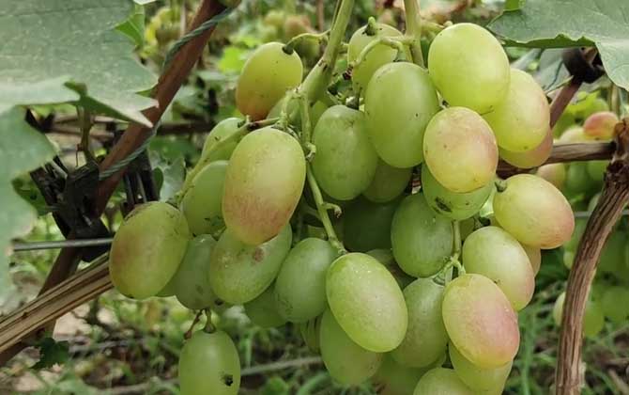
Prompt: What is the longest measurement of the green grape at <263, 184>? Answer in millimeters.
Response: From one end to the other, the green grape at <263, 184> is roughly 30 millimeters.

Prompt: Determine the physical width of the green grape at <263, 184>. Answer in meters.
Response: The green grape at <263, 184> measures 0.020 meters across.

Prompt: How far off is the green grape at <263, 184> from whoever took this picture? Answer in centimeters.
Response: The z-distance from the camera to the green grape at <263, 184> is 29.7 centimeters.

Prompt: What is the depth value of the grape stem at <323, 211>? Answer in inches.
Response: From the viewpoint of this photo, the grape stem at <323, 211> is 12.5 inches away.

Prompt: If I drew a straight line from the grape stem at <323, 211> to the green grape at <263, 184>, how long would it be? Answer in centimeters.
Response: The grape stem at <323, 211> and the green grape at <263, 184> sit about 2.6 centimeters from each other.

